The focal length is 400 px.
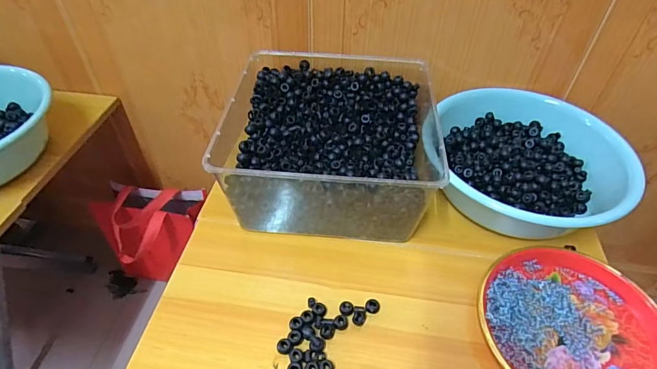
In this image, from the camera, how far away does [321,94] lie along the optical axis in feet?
2.097

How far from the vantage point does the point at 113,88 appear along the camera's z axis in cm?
76.3

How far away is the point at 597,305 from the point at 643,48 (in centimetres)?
37.2

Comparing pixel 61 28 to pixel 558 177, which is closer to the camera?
pixel 558 177

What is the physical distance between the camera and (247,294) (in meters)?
0.515

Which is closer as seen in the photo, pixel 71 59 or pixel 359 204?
pixel 359 204

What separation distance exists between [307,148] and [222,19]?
0.255 metres

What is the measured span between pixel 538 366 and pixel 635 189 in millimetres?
266

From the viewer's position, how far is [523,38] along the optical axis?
601 millimetres

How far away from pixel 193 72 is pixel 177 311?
0.432m

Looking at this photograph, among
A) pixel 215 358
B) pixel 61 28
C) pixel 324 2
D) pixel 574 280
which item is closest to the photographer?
pixel 215 358

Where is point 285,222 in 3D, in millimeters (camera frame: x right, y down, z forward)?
(-60, 53, 561)

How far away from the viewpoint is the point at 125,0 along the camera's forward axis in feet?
2.073

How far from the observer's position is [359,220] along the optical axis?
0.534m

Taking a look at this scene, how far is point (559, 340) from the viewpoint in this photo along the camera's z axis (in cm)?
47.4

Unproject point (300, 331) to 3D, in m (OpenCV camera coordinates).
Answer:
(-0.033, 0.174, 0.476)

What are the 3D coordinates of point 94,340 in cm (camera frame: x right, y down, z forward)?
(-55.0, 36.8, 94.7)

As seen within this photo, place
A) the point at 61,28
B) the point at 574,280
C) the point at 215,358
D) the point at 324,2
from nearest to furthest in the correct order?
the point at 215,358 < the point at 574,280 < the point at 324,2 < the point at 61,28

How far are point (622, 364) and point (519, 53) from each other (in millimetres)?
440

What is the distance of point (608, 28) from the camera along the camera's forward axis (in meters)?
0.566

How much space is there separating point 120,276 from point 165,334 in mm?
661

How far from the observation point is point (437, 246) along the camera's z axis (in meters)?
0.581

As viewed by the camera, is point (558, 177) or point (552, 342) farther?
point (558, 177)
